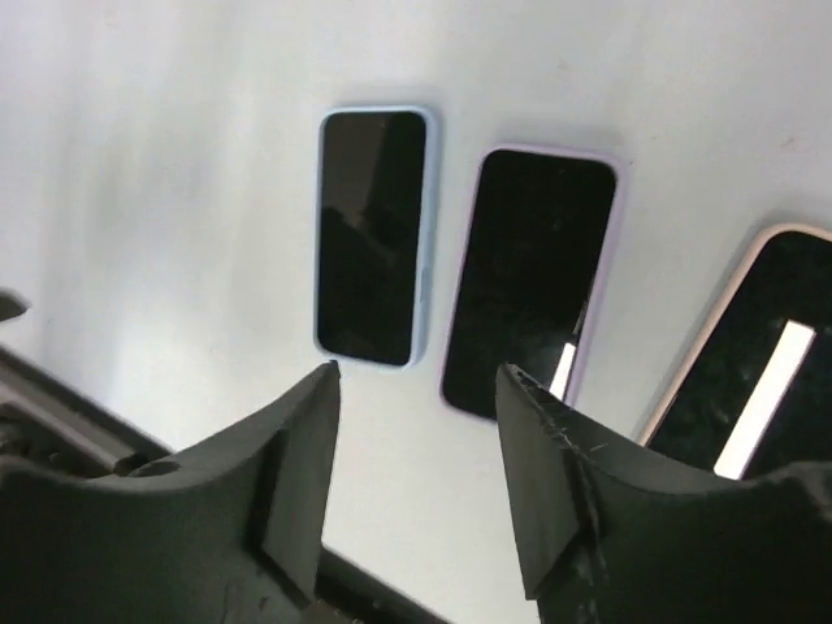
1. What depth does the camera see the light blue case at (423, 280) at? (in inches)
11.4 in
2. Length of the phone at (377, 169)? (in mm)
148 mm
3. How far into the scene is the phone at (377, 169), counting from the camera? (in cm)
28.9 cm
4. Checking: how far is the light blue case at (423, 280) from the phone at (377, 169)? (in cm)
6.8 cm
